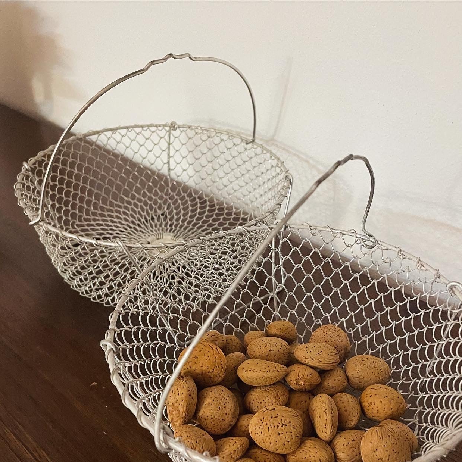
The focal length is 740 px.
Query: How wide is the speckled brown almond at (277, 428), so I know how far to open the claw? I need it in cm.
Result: 2.6 centimetres
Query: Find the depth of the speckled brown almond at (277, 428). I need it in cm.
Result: 41.9 centimetres
